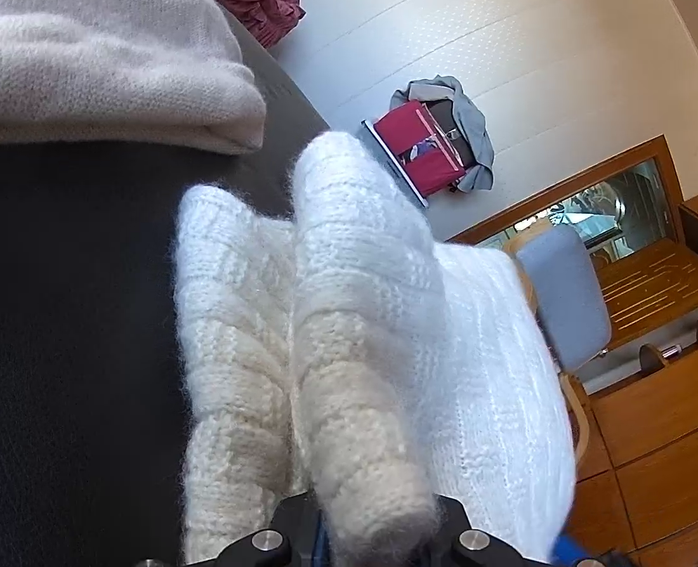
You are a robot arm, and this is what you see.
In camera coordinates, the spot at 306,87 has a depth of 220.9 cm.
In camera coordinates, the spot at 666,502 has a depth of 84.3 cm.
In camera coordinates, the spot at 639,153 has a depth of 196.0 cm.
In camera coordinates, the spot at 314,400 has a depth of 9.4 cm.
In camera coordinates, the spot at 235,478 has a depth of 9.2 cm.
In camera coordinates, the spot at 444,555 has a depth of 6.9 cm.
